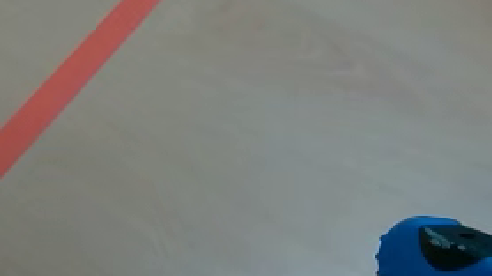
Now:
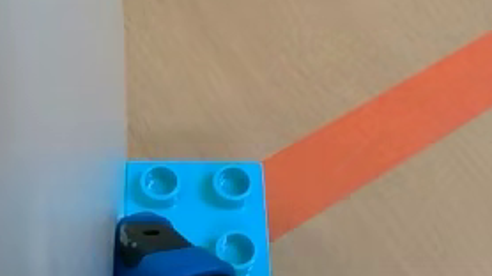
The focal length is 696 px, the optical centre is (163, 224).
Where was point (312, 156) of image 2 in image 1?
[18, 125]
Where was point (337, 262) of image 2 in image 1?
[44, 168]
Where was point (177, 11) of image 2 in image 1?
out of view
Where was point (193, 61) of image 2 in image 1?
out of view
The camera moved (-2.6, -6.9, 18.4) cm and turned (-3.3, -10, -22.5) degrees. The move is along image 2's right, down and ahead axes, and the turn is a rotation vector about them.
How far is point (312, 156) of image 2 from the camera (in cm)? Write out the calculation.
In image 1: (18, 125)
Lens distortion: small
Without the rotation = (18, 125) rotated by (3.3, 10, 22.5) degrees = (194, 62)
Disparity in x = 194 − 312 = -118 px
Pixels from centre = 194 − 163 = 31 px
Depth = (focal length × move right − pixels from centre × move ahead) ÷ disparity = (696 × (-2.6) − 31 × 18.4) ÷ (-118) = (-1809.6 − 570.4) ÷ (-118) = -2380 ÷ (-118) = 20.2 cm
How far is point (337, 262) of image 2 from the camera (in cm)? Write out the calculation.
In image 1: (44, 168)
Lens distortion: small
Without the rotation = (44, 168) rotated by (3.3, 10, 22.5) degrees = (201, 111)
Disparity in y = 111 − 262 = -151 px
Pixels from centre = 111 − 224 = -113 px
Depth = (focal length × move down − pixels from centre × move ahead) ÷ disparity = (696 × (-6.9) − (-113) × 18.4) ÷ (-151) = (-4802.4 − (-2079.2)) ÷ (-151) = -2723.2 ÷ (-151) = 18.0 cm
